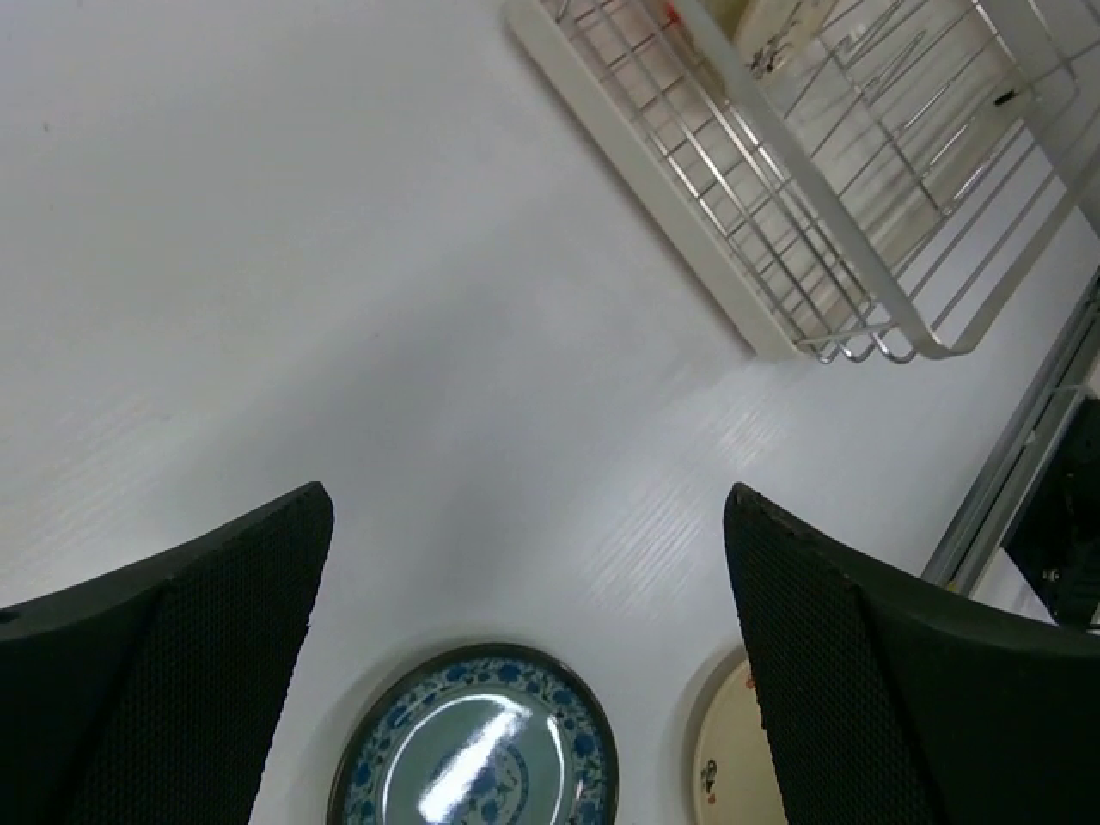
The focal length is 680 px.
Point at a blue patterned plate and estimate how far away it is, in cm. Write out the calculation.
Pixel: (490, 734)
Endpoints: (354, 734), (611, 734)
Size in pixels = 611 − 354 = 257 px
True size ≈ 13.5 cm
Depth = focal length × true size / size in pixels = 680 × 13.5 / 257 = 35.7 cm
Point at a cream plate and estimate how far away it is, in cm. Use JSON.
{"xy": [734, 789], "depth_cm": 40.3}
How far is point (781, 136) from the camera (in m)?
0.313
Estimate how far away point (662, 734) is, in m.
0.393
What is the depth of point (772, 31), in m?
0.427
